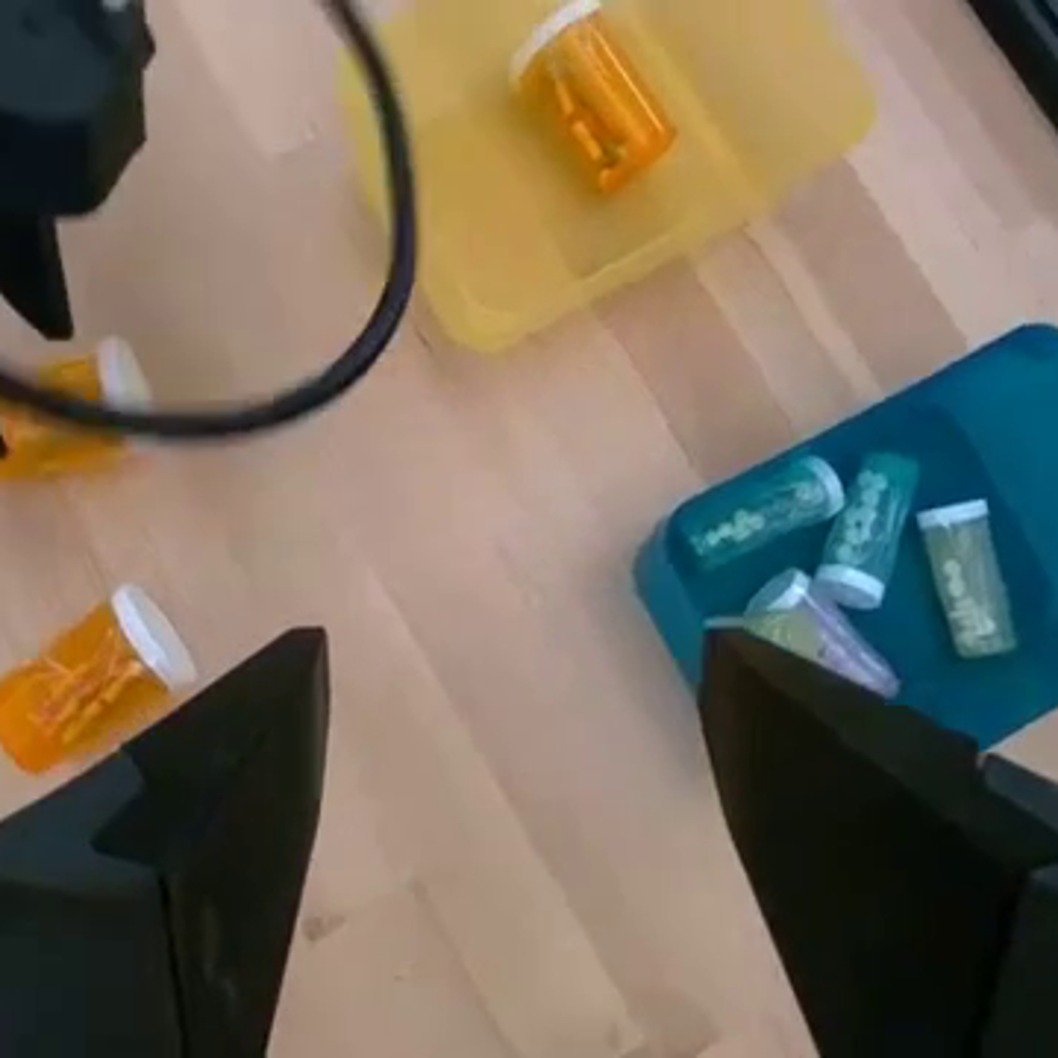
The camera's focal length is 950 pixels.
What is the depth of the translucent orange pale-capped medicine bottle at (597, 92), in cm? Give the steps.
Real size ≈ 4.0 cm
Opposite edges: (554, 121), (635, 68)
Size in pixels = √((635 − 554)² + (121 − 68)²) = 97 px
Depth = focal length × real size / size in pixels = 950 × 4.0 / 97 = 39.2 cm
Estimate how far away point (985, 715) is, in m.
0.351
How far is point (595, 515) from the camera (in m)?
0.405
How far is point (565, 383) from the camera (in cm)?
41.3
